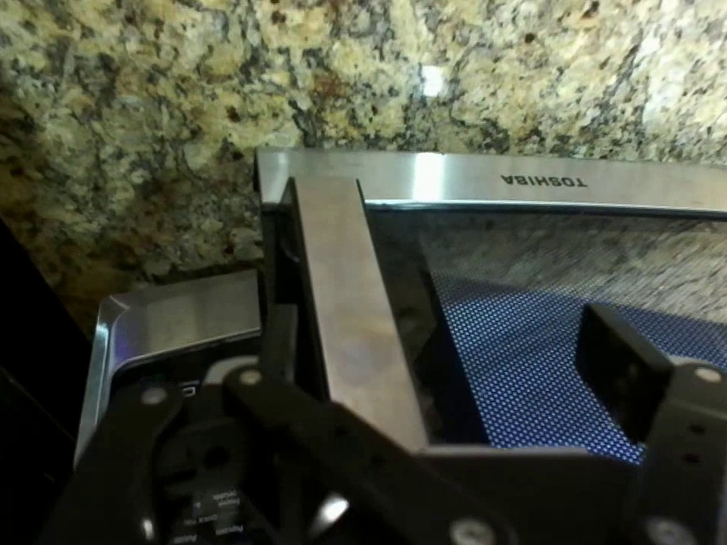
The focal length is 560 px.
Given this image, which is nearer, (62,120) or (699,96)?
(62,120)

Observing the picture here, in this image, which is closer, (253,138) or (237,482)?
(237,482)

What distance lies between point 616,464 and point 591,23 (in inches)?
10.29

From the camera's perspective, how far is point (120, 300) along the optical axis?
1.075 ft

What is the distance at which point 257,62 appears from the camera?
271 millimetres

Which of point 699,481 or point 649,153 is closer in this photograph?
point 699,481

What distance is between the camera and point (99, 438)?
0.309ft

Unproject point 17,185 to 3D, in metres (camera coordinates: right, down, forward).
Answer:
(-0.187, -0.047, 0.293)

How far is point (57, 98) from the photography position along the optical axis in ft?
0.873

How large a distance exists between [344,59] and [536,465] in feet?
0.765

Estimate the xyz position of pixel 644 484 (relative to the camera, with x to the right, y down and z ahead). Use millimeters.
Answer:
(39, 30, 80)

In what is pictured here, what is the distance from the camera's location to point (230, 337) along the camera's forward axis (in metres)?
0.307

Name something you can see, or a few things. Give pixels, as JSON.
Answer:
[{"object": "steel-faced handle", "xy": [357, 302]}]

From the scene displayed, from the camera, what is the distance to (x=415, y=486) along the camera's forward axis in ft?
0.257

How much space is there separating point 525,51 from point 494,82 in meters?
0.021

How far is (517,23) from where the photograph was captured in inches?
11.11

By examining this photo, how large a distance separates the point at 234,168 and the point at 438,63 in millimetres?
124

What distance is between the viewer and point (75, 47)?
0.826ft
